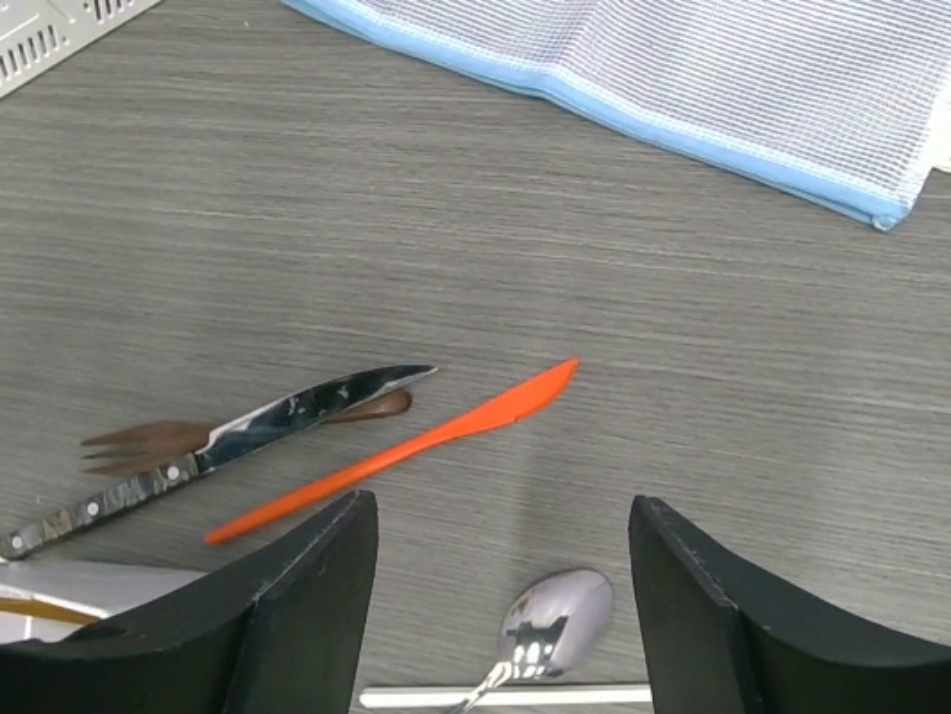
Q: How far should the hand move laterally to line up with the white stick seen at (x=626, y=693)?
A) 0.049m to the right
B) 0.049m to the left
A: A
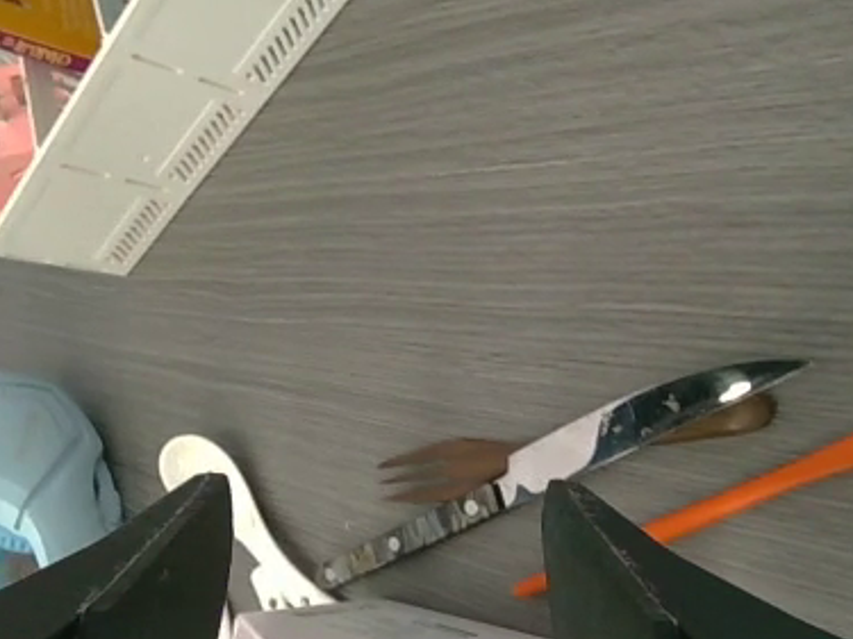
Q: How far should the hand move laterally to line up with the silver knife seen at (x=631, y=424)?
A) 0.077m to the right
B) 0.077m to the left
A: A
